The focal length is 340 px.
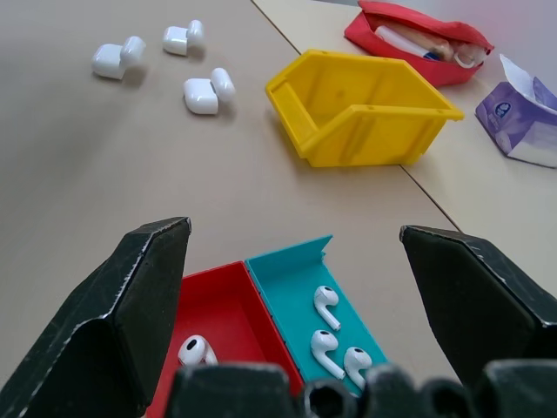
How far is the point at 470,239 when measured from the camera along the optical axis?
0.243 ft

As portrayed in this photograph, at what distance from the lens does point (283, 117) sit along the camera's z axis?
340mm

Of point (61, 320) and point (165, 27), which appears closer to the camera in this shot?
point (61, 320)

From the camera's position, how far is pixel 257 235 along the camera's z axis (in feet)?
0.873

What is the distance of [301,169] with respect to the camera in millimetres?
335

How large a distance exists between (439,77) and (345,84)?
0.912ft

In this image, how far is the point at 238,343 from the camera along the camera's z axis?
0.200m

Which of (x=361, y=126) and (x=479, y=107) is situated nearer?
(x=361, y=126)

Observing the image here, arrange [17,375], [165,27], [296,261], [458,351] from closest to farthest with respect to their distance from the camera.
[17,375], [458,351], [296,261], [165,27]

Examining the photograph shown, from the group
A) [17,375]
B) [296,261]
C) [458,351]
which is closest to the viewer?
[17,375]

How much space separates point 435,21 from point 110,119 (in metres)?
0.531

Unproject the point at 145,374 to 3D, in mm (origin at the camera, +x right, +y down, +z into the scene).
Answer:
(-25, 32, 65)

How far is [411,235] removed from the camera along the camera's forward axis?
0.096 metres

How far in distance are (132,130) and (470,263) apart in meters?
0.310

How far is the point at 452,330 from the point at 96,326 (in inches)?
2.86

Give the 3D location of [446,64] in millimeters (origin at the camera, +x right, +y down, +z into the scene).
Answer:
(286, -243, 559)

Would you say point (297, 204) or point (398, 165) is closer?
point (297, 204)

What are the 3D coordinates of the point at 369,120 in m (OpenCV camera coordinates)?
(0.086, -0.081, 0.309)

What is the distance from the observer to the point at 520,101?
458 mm

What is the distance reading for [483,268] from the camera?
0.066 meters

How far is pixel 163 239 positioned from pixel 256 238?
18.7 cm

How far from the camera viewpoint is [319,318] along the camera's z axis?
22.8cm

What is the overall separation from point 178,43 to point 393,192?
0.314 meters
